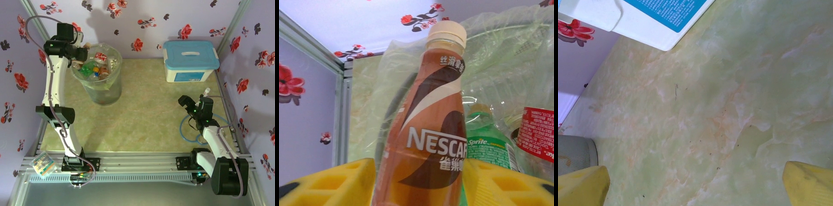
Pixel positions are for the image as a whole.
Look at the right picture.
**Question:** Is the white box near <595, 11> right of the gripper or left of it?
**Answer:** left

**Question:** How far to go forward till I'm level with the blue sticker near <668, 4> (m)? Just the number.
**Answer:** 0.200

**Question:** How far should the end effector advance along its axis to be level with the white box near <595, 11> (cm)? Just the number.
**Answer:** 16.6

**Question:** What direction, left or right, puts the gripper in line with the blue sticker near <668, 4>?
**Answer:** left

